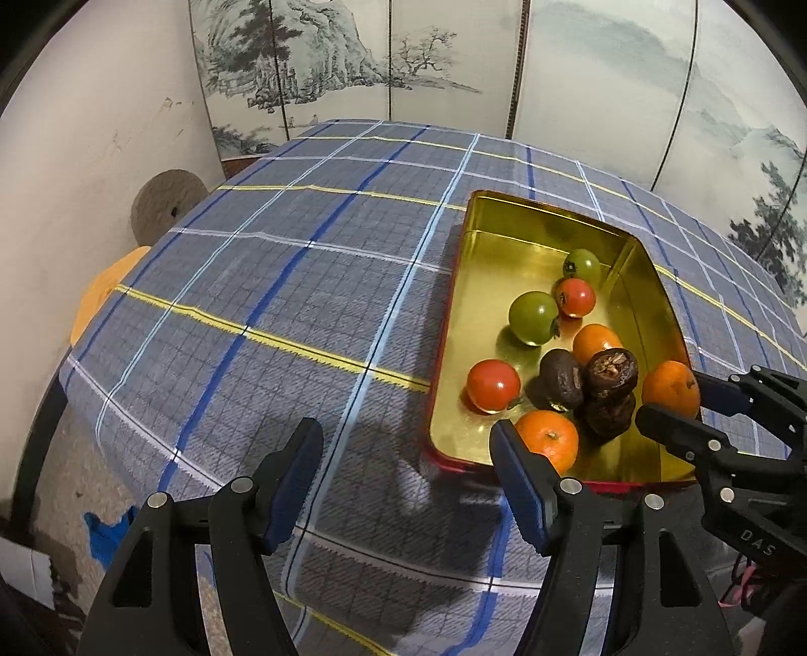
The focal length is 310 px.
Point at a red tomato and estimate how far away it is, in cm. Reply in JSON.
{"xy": [494, 383], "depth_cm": 16.4}
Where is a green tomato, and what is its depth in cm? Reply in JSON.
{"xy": [533, 313], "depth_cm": 18.9}
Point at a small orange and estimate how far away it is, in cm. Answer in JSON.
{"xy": [548, 433], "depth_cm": 14.0}
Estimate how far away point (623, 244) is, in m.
0.242
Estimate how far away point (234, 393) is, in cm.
18.7
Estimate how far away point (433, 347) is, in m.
0.210
